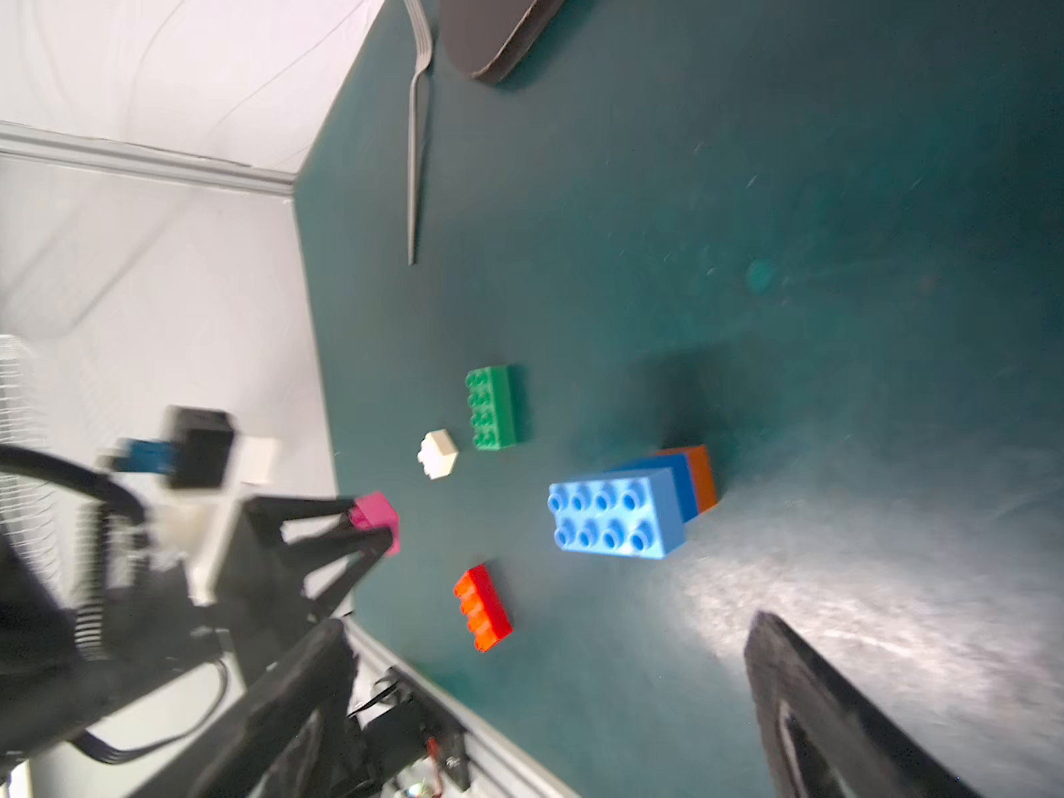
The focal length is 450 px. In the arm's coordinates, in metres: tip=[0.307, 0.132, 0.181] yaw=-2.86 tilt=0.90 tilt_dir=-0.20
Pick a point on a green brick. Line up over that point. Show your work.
Green brick: pixel (485, 382)
Spot straight below the gripper: (814, 485)
Offset right in the picture ≈ -0.237 m
Offset up in the picture ≈ 0.032 m
Picture right, in the arm's axes = (cos(yaw), sin(yaw)) = (cos(-2.86), sin(-2.86)) = (-0.961, -0.278)
Picture up, in the arm's axes = (-sin(yaw), cos(yaw)) = (0.278, -0.961)
Move = offset right × picture right + offset up × picture up = -0.237 × (-0.961, -0.278) + 0.032 × (0.278, -0.961) = (0.237, 0.035) m
Target = tip + move = (0.307, 0.132) + (0.237, 0.035) = (0.544, 0.167) m
Length of the move = √(0.237² + 0.035²) = 0.240 m
Lined up already (within 0.02 m)? 0.240 ≥ 0.02, so no
